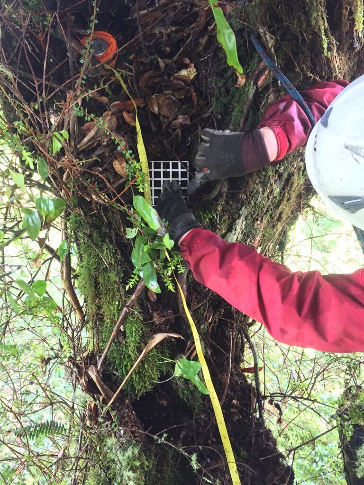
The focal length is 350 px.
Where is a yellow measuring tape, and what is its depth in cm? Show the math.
Position in the image: (138, 143)
Edge pixels: (112, 67), (150, 204)
Size in the image = √((150 - 112)² + (204 - 67)²) = 142 px
Real size ≈ 28.8 cm
Distance = focal length · real size / size in the image = 350 · 28.8 / 142 = 71.0 cm
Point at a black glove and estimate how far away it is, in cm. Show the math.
Position in the image: (228, 155)
Edge pixels: (195, 165), (264, 143)
Size in the image = √((264 - 195)² + (165 - 143)²) = 72 px
Real size ≈ 14.5 cm
Distance = focal length · real size / size in the image = 350 · 14.5 / 72 = 70.5 cm
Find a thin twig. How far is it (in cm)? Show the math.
Position in the image: (121, 320)
Edge pixels: (97, 368), (142, 279)
Size in the image = √((142 - 97)² + (368 - 279)²) = 100 px
Real size ≈ 21.3 cm
Distance = focal length · real size / size in the image = 350 · 21.3 / 100 = 74.5 cm
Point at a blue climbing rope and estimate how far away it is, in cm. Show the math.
Position in the image: (282, 78)
Edge pixels: (250, 34), (315, 123)
Size in the image = √((315 - 250)² + (123 - 34)²) = 110 px
Real size ≈ 23.1 cm
Distance = focal length · real size / size in the image = 350 · 23.1 / 110 = 73.5 cm
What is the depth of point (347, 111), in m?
0.60
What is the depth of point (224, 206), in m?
0.80
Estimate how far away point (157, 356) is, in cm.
78.6
